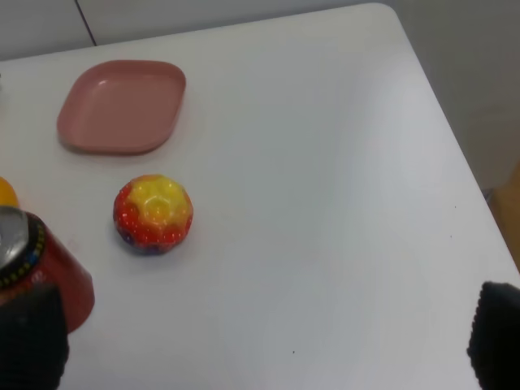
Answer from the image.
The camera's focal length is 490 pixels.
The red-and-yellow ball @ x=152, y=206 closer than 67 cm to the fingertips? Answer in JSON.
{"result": true}
